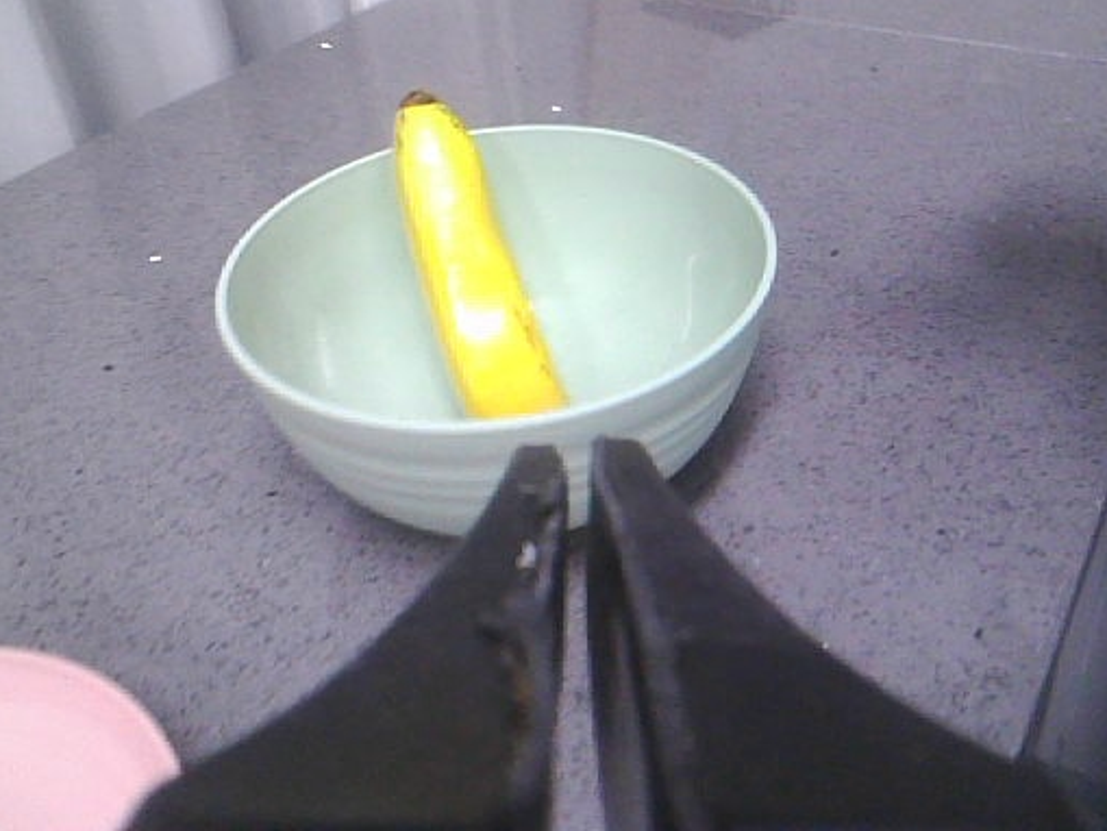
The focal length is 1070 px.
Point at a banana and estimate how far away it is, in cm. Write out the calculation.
Location: (499, 362)
Endpoints: (419, 273), (505, 242)
Size in pixels = sqrt((505 - 419)^2 + (273 - 242)^2) = 91 px
Physical size ≈ 3.5 cm
Depth = focal length * physical size / size in pixels = 1070 * 3.5 / 91 = 41.2 cm
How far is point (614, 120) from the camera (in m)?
0.685
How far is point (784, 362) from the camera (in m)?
0.468
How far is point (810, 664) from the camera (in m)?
0.070
